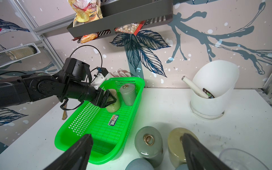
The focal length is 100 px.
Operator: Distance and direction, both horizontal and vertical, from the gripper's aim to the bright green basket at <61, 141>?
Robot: 25.8 centimetres to the left, 22.1 centimetres down
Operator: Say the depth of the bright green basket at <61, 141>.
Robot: 32.6 centimetres
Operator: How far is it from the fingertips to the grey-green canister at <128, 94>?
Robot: 36.3 centimetres
